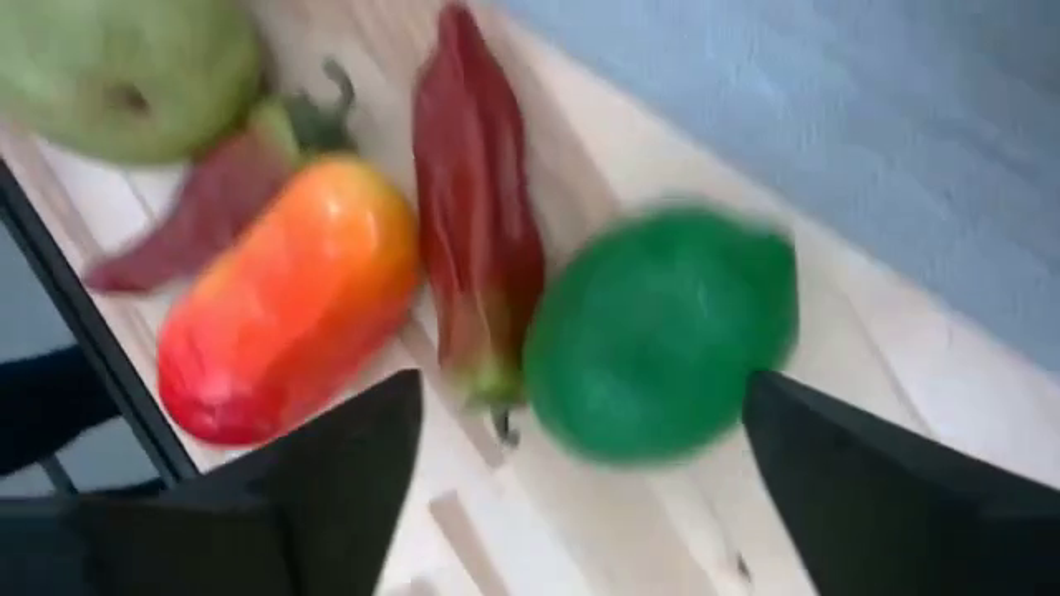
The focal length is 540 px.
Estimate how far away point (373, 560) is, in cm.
8.2
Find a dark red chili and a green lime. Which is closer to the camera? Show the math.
Dark red chili: pixel (472, 232), depth ≈ 17.0 cm
Green lime: pixel (658, 331), depth ≈ 12.6 cm
Depths: 12.6 < 17.0
Closer to the camera: green lime
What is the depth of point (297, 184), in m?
0.17
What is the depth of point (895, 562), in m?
0.07
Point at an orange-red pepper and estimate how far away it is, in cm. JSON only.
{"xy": [292, 290], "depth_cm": 17.2}
